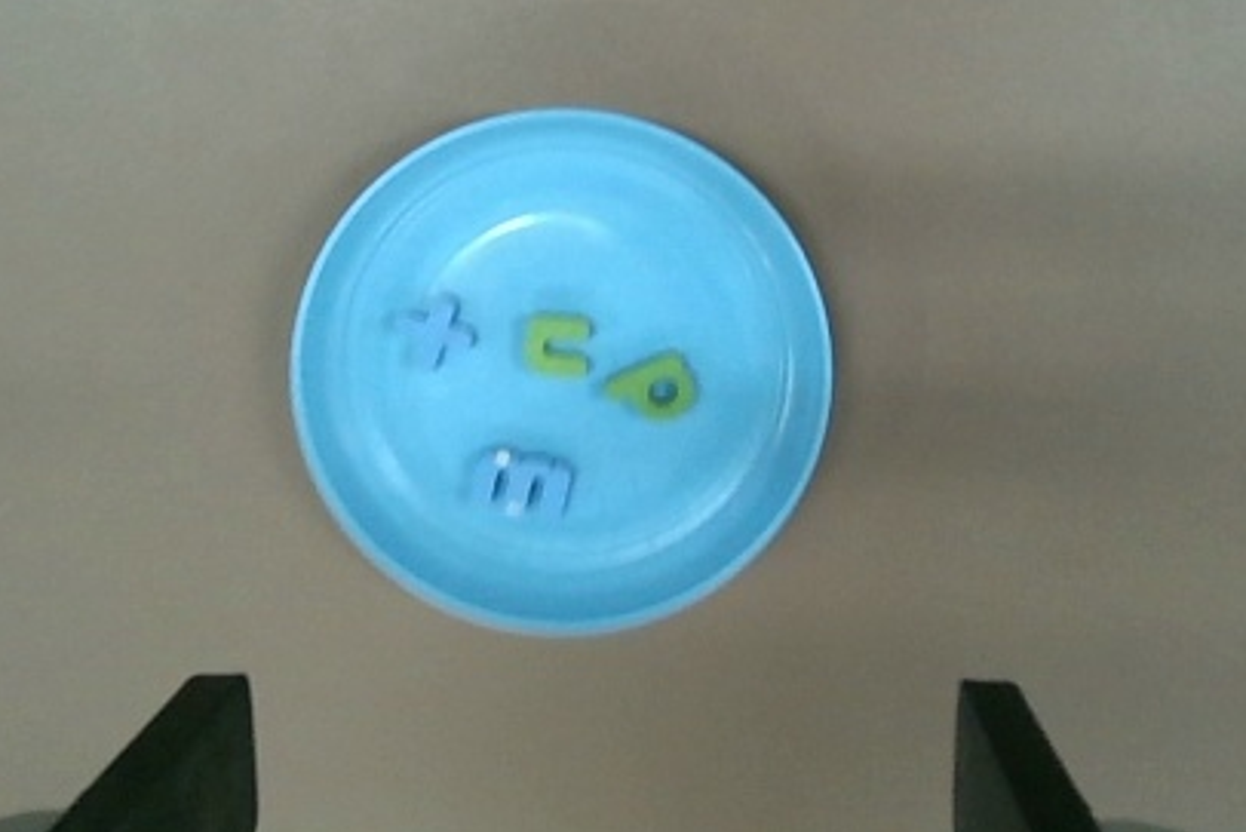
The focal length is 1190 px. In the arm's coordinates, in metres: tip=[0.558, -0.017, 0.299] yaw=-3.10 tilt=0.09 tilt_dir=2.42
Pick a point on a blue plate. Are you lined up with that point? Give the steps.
Blue plate: at (563, 345)
Where the gripper would land: (601, 343)
Error right in the image ≈ -0.015 m
Error up in the image ≈ 0.000 m
Image right, in the arm's axes = (cos(yaw), sin(yaw)) = (cos(-3.10), sin(-3.10)) = (-0.999, -0.042)
Image up, in the arm's axes = (-sin(yaw), cos(yaw)) = (0.042, -0.999)
Move = error right × image right + error up × image up = -0.015 × (-0.999, -0.042) + 0.000 × (0.042, -0.999) = (0.015, 0.001) m
Target = tip + move = (0.558, -0.017) + (0.015, 0.001) = (0.573, -0.016) m
Distance to move = √(0.015² + 0.001²) = 0.015 m
Lined up (within 0.02 m)? 0.015 < 0.02, so yes
